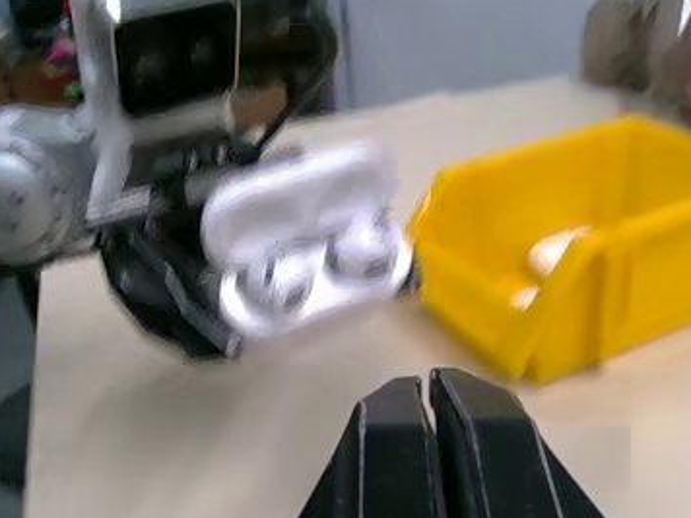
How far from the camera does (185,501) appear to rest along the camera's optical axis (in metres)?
0.325

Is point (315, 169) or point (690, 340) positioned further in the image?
point (690, 340)

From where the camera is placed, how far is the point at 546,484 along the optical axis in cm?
6.9

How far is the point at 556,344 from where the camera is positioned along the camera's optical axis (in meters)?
0.355

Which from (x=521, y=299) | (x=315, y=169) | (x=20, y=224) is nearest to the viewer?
(x=315, y=169)

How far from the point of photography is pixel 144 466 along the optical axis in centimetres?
34.8

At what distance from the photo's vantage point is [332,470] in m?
0.072

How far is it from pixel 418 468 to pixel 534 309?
0.286 meters

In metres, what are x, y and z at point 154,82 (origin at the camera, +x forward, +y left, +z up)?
(0.248, 0.060, 0.055)

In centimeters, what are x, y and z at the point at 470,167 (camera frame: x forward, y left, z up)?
(42.4, -6.9, 4.9)

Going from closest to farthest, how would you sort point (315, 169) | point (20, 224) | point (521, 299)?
point (315, 169) < point (20, 224) < point (521, 299)

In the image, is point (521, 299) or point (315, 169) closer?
point (315, 169)

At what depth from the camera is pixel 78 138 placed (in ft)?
1.031

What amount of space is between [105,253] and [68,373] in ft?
0.661

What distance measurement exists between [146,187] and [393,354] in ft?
0.613

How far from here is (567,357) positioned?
0.363m

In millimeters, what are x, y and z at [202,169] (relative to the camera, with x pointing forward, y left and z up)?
(263, 48, 29)

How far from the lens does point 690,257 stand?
37.2cm

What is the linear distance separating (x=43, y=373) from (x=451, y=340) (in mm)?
226

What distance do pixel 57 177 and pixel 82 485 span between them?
0.138 metres

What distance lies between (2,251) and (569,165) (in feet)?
1.017

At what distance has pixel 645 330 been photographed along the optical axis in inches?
15.16

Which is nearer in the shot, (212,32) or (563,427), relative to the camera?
(212,32)
